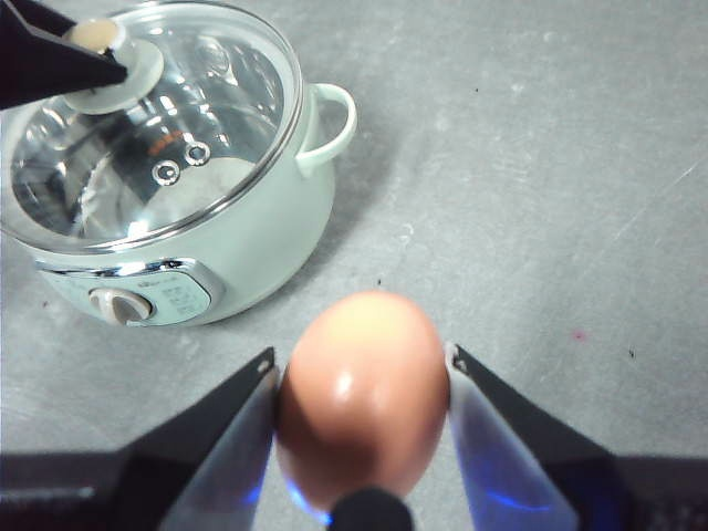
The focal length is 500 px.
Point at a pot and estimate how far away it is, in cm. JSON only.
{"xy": [256, 243], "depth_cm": 34.7}
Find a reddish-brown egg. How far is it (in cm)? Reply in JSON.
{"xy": [363, 399], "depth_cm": 10.5}
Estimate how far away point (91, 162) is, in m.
0.447
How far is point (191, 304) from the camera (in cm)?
35.0
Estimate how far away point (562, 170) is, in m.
0.454
